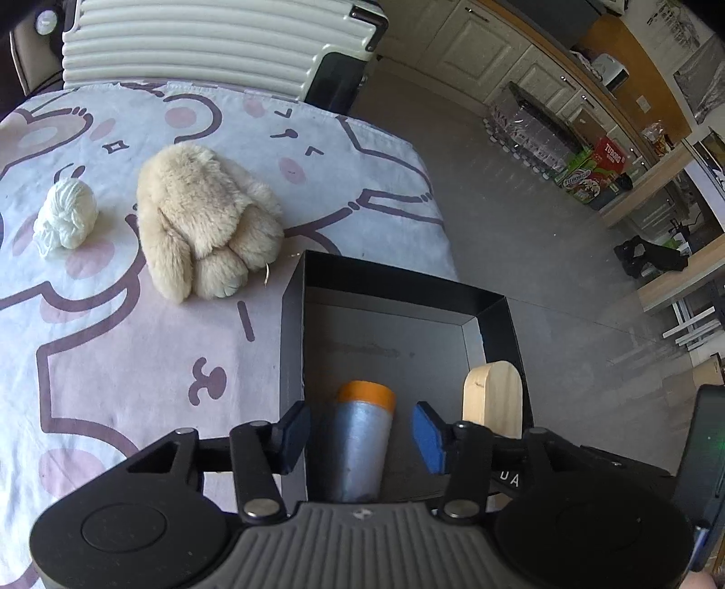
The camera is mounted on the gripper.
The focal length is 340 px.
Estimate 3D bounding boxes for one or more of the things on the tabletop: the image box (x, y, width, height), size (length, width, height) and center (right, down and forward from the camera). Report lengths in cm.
- beige plush toy: [137, 143, 147, 160], [12.8, 10.9, 7.1], [-12.9, -6.4, 25.4] cm

